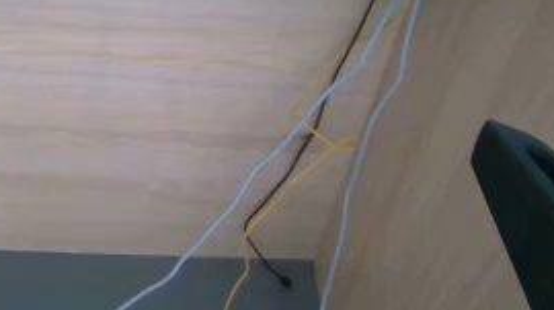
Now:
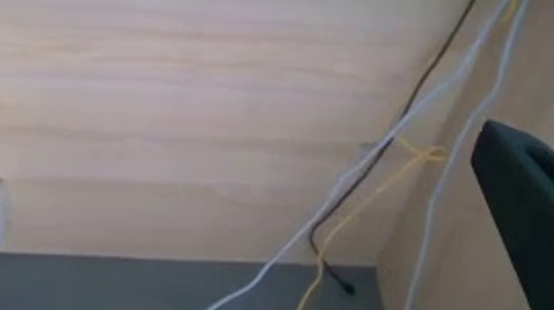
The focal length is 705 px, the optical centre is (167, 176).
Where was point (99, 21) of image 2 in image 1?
[9, 15]
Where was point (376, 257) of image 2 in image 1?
[314, 250]
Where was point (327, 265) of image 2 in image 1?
[262, 259]
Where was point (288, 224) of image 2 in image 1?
[221, 218]
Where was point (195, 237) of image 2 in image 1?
[130, 231]
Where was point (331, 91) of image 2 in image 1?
[248, 83]
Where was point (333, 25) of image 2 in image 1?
[242, 17]
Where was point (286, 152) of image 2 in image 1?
[210, 145]
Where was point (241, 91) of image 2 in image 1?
[158, 84]
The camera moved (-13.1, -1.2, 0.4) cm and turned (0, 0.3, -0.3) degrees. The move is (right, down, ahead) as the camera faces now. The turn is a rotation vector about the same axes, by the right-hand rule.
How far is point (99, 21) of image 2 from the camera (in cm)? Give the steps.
Match in image 1: (9, 15)
Lens distortion: small
Corrected for the turn = (9, 15) rotated by (0, -0.3, 0.3) degrees = (6, 14)
Disparity in x = 6 - 99 = -93 px
Pixels from centre = 6 - 167 = -161 px
Depth = (focal length * move right - pixels from centre * move ahead) / disparity = (705 * (-13.1) - (-161) * 0.4) / (-93) = (-9235.5 - (-64.4)) / (-93) = -9171.1 / (-93) = 98.6 cm
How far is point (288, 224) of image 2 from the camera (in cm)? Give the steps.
Match in image 1: (221, 218)
Lens distortion: small
Corrected for the turn = (221, 218) rotated by (0, -0.3, 0.3) degrees = (217, 218)
Disparity in x = 217 - 288 = -71 px
Pixels from centre = 217 - 167 = 50 px
Depth = (focal length * move right - pixels from centre * move ahead) / disparity = (705 * (-13.1) - 50 * 0.4) / (-71) = (-9235.5 - 20) / (-71) = -9255.5 / (-71) = 130.4 cm
